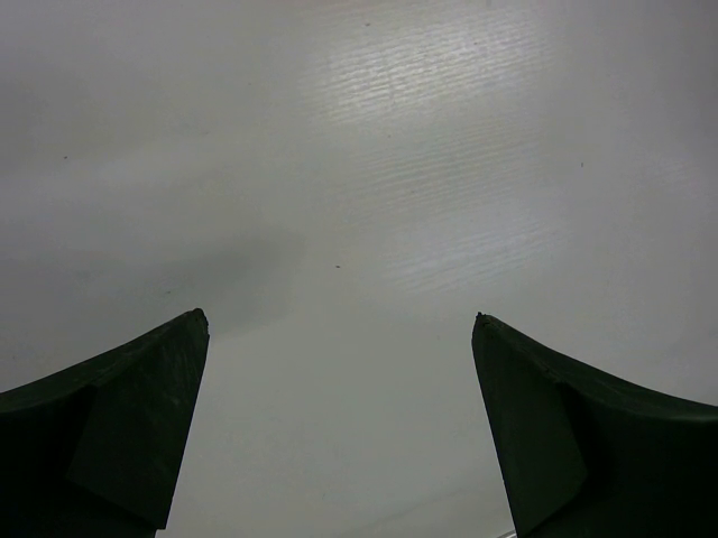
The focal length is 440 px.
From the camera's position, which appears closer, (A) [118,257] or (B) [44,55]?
(B) [44,55]

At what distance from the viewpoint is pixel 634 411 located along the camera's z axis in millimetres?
65

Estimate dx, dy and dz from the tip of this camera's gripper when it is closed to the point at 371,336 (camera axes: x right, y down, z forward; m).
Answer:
(0.013, 0.028, 0.157)

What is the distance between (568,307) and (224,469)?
0.286 metres

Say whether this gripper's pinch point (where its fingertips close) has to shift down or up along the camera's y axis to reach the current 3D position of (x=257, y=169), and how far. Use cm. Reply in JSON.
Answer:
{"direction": "up", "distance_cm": 7.5}

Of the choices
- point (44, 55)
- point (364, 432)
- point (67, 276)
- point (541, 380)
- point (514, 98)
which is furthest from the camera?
point (364, 432)

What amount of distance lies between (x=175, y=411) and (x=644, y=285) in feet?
1.229

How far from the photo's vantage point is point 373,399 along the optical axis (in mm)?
326

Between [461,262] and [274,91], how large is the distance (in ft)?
0.536

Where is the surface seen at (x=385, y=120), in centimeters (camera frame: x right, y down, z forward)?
(1.3, -8.7, 25.7)

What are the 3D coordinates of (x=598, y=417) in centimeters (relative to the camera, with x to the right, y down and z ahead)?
(3.9, 2.5, 7.3)

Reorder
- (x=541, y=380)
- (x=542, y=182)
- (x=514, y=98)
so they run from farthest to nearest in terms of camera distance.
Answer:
(x=542, y=182) > (x=514, y=98) > (x=541, y=380)

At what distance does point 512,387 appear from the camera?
0.112 meters

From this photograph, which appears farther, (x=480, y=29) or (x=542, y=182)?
(x=542, y=182)

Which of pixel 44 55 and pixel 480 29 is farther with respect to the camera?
pixel 480 29

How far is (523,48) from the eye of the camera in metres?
0.265

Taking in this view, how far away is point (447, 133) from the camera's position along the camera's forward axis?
270mm

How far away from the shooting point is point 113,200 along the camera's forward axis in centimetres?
23.2

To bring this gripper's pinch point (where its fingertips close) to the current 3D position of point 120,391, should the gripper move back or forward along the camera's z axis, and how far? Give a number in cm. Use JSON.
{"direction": "back", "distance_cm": 5.7}

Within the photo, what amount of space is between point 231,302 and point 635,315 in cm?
32.9

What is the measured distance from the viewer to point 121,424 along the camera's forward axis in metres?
0.092

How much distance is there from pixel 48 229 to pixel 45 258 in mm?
17

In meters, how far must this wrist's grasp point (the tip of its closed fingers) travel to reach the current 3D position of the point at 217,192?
0.137

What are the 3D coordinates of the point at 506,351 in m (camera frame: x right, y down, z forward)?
(0.038, 0.022, 0.116)

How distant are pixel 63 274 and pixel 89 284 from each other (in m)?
0.013

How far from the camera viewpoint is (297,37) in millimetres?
230

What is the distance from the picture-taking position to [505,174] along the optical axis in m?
0.291
